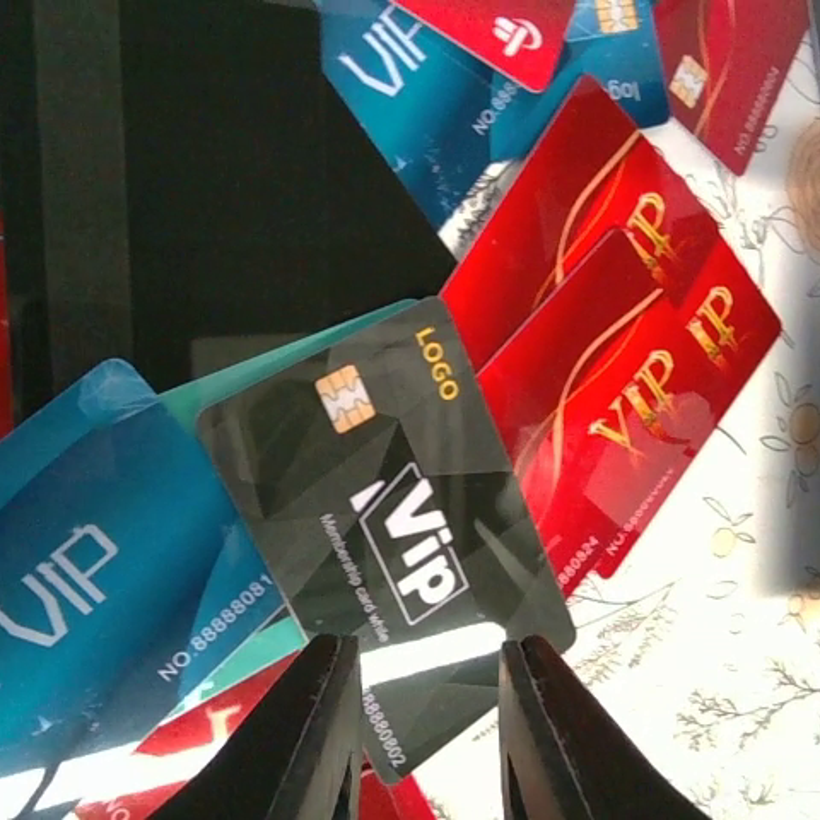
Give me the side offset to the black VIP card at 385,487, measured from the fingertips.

0.009m to the left

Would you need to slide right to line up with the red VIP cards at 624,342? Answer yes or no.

Yes

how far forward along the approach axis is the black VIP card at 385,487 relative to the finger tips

Roughly 0.053m

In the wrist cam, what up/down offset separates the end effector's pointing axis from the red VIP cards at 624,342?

0.013m up

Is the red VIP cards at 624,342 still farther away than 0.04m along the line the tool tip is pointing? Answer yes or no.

Yes

